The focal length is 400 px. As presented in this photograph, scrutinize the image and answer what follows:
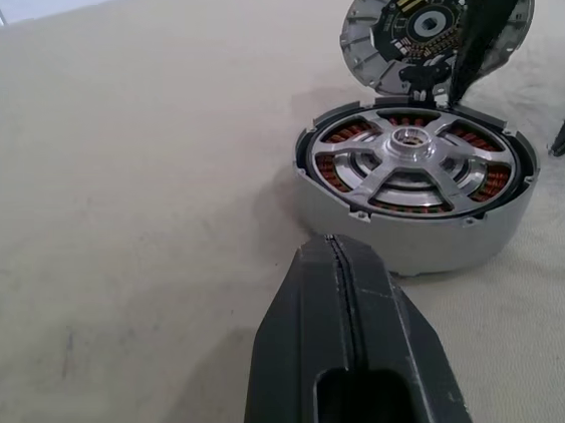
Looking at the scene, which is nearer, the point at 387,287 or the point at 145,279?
the point at 387,287

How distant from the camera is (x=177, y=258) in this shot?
0.169 m

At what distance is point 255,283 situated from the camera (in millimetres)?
154

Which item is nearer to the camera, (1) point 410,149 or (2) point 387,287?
(2) point 387,287

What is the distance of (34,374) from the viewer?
0.133 metres

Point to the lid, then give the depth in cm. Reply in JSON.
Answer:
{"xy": [434, 28], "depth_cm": 18.7}

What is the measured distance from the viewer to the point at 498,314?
134mm

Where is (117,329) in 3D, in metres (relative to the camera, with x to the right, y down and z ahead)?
(-0.060, 0.043, 0.144)

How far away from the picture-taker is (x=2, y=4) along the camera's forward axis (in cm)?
50.6

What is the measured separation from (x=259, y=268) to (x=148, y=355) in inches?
2.05

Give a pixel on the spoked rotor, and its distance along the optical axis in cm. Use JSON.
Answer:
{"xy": [409, 159], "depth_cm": 15.9}

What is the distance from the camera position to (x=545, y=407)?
108mm

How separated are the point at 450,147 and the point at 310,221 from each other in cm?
6.7

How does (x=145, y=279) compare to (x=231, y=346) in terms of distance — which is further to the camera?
(x=145, y=279)

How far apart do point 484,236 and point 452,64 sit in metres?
0.095

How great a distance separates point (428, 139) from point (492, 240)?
1.89 inches

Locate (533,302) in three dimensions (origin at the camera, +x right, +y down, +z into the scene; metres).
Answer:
(0.090, 0.033, 0.137)

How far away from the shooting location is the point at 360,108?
19.5 centimetres

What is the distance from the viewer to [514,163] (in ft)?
0.509

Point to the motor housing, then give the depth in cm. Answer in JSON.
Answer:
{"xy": [412, 229], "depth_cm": 13.1}
